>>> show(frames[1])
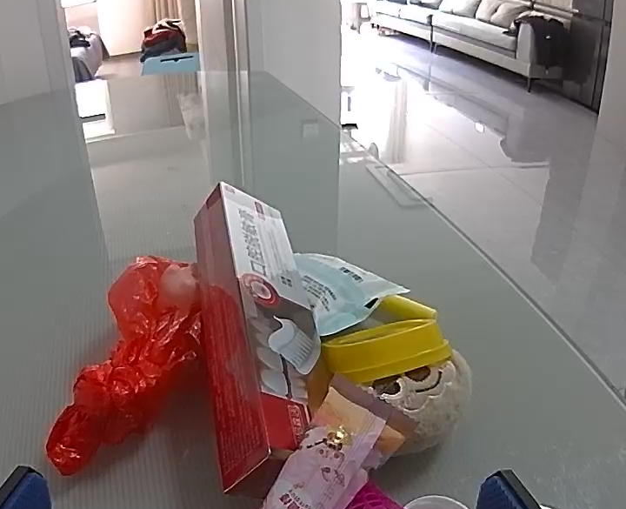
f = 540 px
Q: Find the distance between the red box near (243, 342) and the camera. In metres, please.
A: 0.24 metres
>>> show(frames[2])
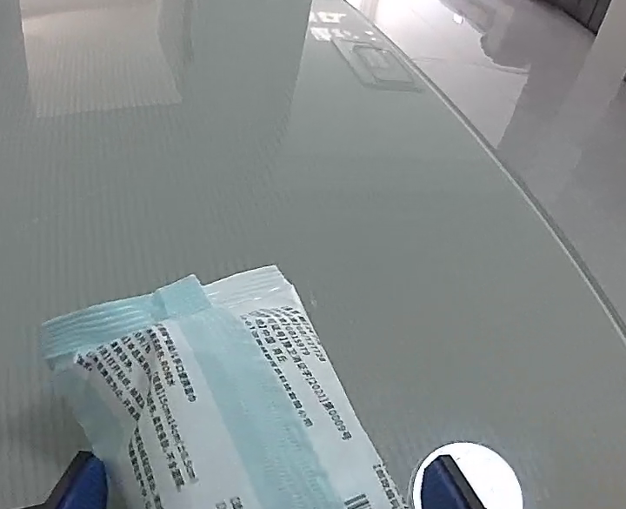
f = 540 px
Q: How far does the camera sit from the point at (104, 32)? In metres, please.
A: 0.30 metres
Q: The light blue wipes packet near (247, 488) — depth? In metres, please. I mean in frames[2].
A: 0.09 metres
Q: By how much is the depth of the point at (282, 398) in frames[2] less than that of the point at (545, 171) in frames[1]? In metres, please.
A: 2.58 metres
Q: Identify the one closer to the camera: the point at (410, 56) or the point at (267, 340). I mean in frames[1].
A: The point at (267, 340)
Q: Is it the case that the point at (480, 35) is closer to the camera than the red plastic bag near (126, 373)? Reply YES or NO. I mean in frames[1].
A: NO
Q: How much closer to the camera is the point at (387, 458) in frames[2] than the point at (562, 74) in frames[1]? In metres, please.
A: 4.00 metres
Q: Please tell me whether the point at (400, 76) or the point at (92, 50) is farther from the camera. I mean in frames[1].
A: The point at (400, 76)
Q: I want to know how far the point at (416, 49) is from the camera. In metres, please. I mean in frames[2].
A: 2.33 metres
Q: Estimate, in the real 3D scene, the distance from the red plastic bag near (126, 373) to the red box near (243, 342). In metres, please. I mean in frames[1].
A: 0.06 metres
